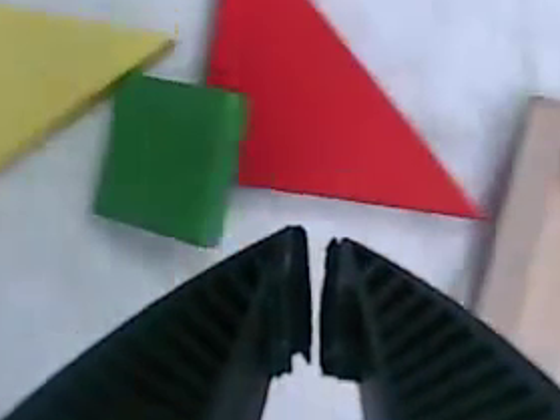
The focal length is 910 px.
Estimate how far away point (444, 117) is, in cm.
22.3
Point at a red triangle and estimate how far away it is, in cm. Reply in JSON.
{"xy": [328, 137], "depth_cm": 22.2}
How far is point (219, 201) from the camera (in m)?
0.217
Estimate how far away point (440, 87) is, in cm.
22.4
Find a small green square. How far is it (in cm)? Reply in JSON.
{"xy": [167, 177], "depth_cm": 22.0}
